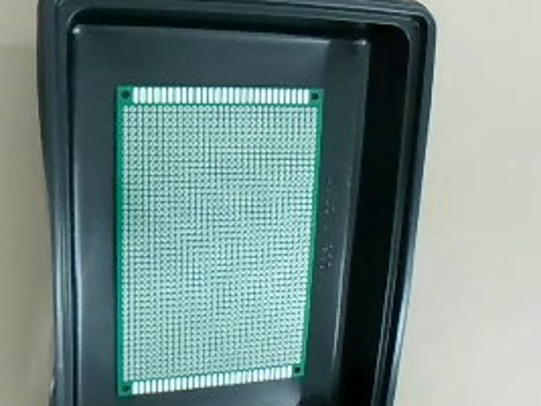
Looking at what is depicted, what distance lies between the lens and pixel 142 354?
0.270 m

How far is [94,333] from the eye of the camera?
26.1 cm

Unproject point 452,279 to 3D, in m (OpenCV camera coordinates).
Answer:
(0.084, 0.033, 0.326)

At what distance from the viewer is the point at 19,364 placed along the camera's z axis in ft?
0.838

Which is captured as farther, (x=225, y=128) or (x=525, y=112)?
(x=525, y=112)

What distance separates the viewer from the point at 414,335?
325 millimetres

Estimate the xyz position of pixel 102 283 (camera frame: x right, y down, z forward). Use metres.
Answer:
(-0.060, 0.029, 0.259)

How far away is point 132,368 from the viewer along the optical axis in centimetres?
27.0

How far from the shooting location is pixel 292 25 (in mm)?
254

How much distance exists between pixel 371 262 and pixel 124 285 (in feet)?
0.310

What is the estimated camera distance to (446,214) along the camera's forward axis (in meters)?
0.317

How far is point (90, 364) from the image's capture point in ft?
0.863

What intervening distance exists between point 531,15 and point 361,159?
11.3cm

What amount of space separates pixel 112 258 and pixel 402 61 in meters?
0.126

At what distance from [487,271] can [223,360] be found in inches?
5.26

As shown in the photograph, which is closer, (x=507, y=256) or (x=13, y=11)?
(x=13, y=11)

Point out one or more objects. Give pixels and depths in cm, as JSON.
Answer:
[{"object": "flat BCB", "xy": [215, 236], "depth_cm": 27.2}]

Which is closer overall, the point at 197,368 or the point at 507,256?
the point at 197,368
